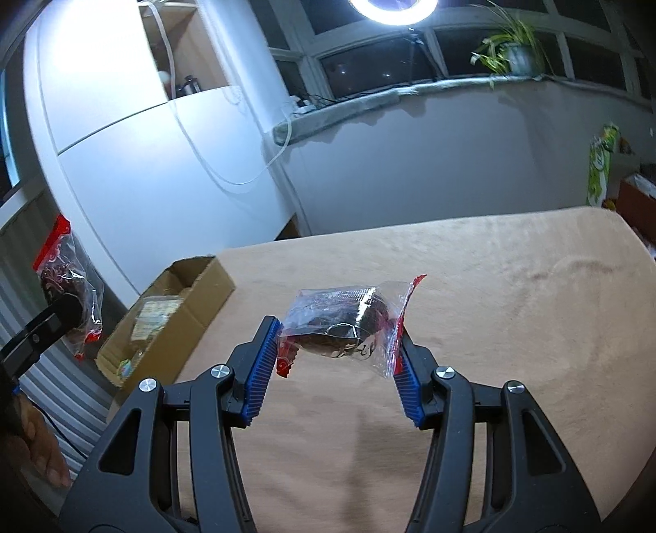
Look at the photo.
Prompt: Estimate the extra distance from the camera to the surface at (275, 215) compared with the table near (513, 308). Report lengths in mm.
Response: Roughly 627 mm farther from the camera.

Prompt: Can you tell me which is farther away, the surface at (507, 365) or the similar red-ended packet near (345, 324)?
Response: Looks like the surface at (507, 365).

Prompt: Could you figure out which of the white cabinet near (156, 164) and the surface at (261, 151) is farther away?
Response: The farther one is the surface at (261, 151).

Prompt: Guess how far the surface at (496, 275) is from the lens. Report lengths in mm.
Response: The camera is 238 mm from the surface at (496, 275).

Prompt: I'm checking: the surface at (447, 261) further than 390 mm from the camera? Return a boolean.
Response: false

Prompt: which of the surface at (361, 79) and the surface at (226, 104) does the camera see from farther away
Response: That's the surface at (361, 79).

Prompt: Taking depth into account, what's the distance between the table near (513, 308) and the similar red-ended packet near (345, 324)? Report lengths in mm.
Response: About 201 mm.

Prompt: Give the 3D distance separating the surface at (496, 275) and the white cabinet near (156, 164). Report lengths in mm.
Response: They're about 630 mm apart.

